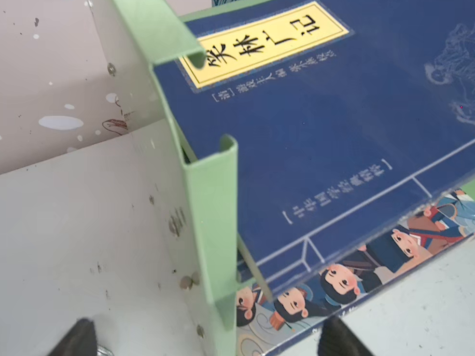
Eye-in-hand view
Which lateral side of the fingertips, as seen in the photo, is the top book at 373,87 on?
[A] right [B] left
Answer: [A] right
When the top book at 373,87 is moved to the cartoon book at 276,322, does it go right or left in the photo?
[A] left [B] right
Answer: [A] left
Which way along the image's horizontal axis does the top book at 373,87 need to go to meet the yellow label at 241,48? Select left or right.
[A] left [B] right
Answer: [A] left
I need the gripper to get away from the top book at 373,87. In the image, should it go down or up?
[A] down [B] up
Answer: [A] down
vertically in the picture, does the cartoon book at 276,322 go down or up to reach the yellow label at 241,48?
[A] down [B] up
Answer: [B] up
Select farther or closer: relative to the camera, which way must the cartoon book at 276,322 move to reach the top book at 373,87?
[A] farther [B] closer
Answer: [B] closer
